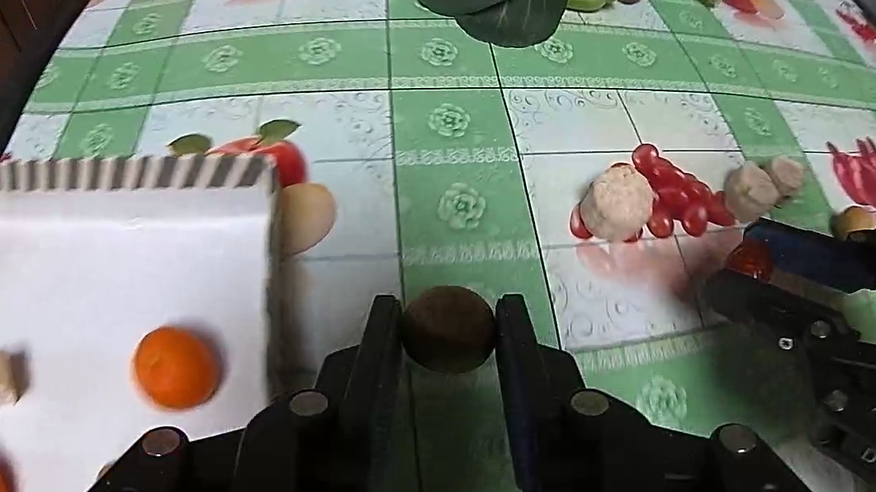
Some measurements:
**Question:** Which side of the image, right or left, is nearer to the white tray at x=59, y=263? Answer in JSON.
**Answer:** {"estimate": "left"}

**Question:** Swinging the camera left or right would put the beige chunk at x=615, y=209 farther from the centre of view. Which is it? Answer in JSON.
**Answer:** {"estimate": "left"}

